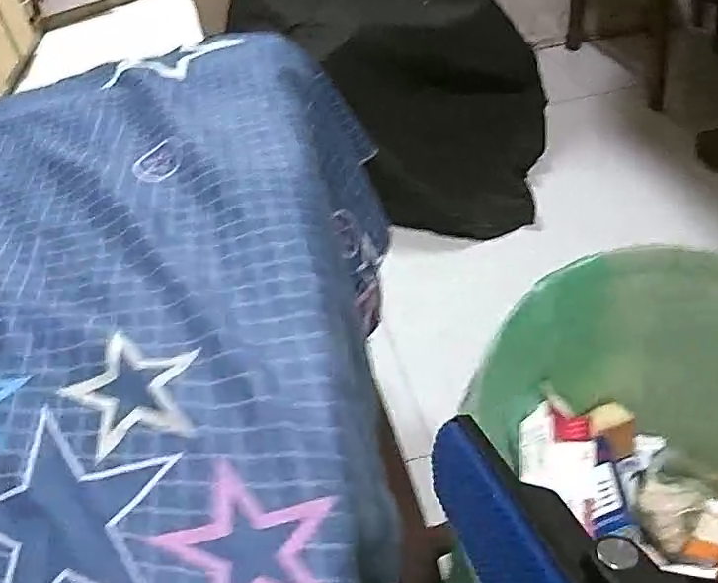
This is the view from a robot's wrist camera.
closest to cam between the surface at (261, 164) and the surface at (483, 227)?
the surface at (261, 164)
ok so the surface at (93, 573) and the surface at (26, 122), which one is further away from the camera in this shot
the surface at (26, 122)
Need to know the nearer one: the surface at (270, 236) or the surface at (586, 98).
the surface at (270, 236)
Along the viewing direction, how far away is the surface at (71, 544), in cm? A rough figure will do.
21 cm
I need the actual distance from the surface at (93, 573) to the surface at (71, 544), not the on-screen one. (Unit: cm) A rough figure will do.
2 cm
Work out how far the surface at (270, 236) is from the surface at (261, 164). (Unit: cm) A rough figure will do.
7 cm
